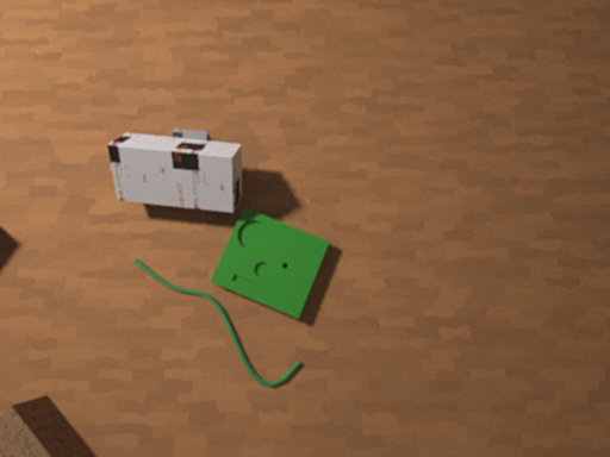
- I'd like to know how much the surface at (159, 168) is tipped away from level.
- 43°
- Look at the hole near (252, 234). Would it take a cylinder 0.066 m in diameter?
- No
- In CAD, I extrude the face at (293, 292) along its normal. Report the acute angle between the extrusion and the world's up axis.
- 0°
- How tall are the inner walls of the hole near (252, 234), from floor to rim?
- 0.005 m
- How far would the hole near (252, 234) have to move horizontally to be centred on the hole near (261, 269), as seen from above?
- 0.047 m
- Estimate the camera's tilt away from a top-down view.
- 13°
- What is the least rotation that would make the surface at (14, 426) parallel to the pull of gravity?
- 90°
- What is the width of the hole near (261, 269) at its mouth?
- 0.020 m
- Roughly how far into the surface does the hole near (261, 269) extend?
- 0.004 m
